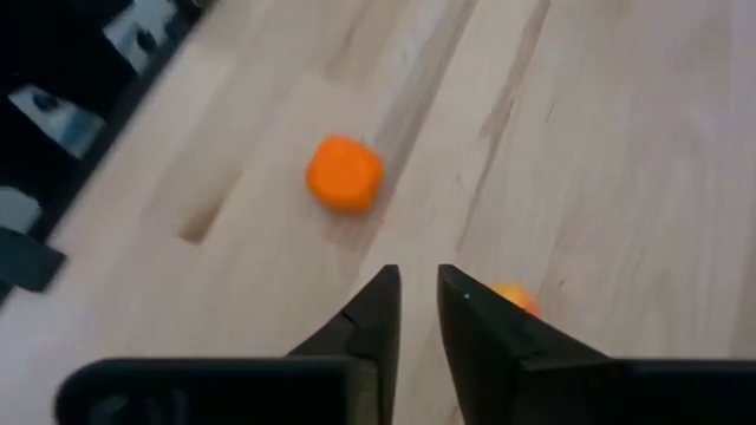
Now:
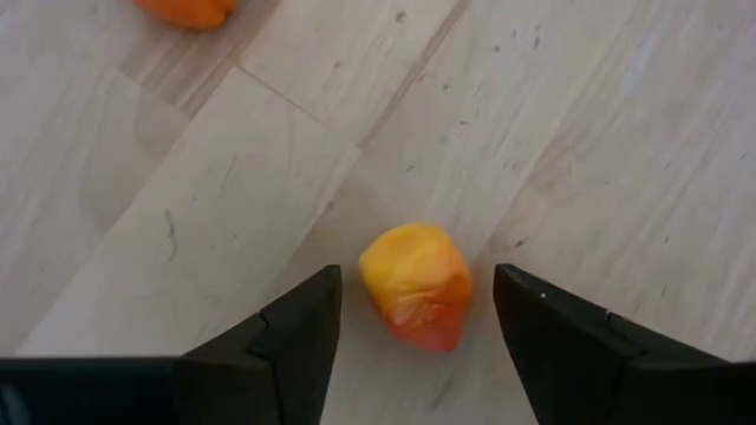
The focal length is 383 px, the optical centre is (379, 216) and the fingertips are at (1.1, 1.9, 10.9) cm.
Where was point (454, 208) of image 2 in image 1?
[516, 270]
